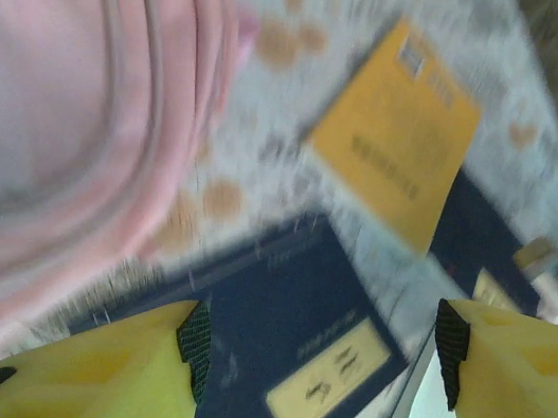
**Question:** Swinging the camera left or right would put the yellow book at x=397, y=141 farther from the centre of view. Which is it?
**Answer:** Left

**Question:** Coming at the yellow book at x=397, y=141 from the side opposite the navy book at x=292, y=301: is that the left or right in the camera image?
**Answer:** Right

